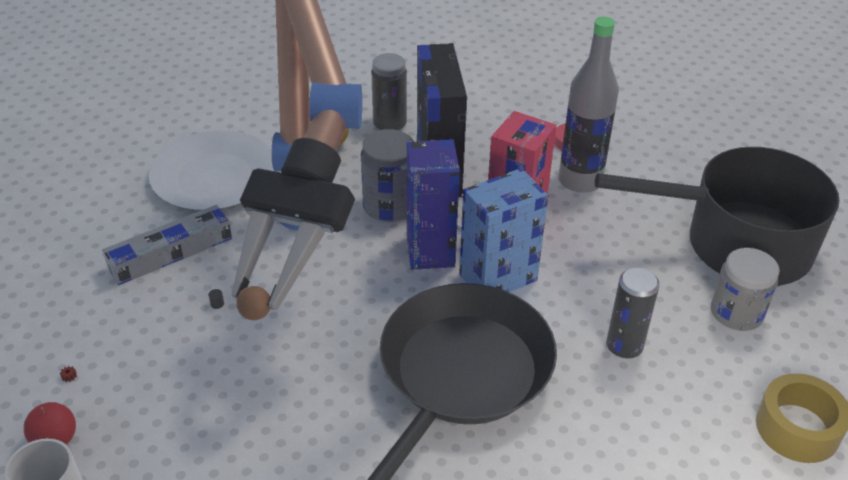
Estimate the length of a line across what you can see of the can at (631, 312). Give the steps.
True span: about 5.2 cm
Opposite edges: (613, 308), (651, 318)
Apparent span = sqrt((651 - 613)^2 + (318 - 308)^2) = 39 px
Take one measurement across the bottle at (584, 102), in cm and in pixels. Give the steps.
True span: about 7.3 cm
Opposite edges: (568, 100), (615, 108)
Apparent span = sqrt((615 - 568)^2 + (108 - 100)^2) = 48 px
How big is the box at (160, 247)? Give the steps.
True span: about 19.1 cm
Opposite edges: (108, 268), (228, 221)
Apparent span = sqrt((228 - 108)^2 + (268 - 221)^2) = 129 px
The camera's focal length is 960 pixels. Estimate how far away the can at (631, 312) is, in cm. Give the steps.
Depth = focal length * true span / apparent span = 960 * 5.2 / 39 = 128.0 cm
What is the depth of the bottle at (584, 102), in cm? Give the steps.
Depth = focal length * true span / apparent span = 960 * 7.3 / 48 = 146.0 cm
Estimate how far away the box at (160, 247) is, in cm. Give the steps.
Depth = focal length * true span / apparent span = 960 * 19.1 / 129 = 142.1 cm
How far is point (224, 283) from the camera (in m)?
1.442
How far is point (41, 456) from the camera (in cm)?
113.4
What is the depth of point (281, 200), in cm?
121.5
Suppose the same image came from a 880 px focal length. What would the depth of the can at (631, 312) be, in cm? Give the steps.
Depth = focal length * true span / apparent span = 880 * 5.2 / 39 = 117.3 cm
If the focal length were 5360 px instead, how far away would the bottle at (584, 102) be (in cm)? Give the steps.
Depth = focal length * true span / apparent span = 5360 * 7.3 / 48 = 815.2 cm
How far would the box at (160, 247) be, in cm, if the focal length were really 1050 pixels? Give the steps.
Depth = focal length * true span / apparent span = 1050 * 19.1 / 129 = 155.5 cm
